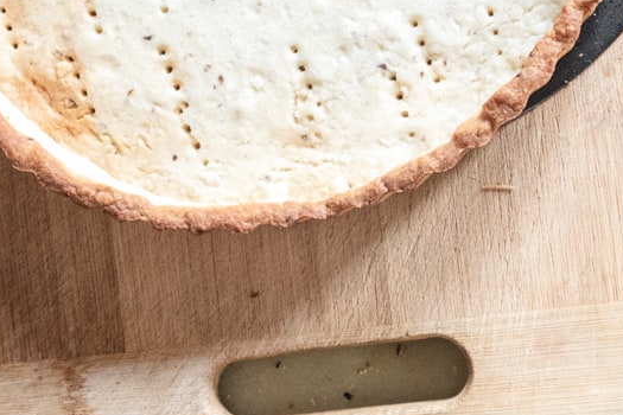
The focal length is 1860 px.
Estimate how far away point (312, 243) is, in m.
0.636
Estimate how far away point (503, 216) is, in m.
0.627
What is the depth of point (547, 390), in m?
0.625
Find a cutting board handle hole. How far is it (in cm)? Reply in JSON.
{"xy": [343, 377], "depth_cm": 65.5}
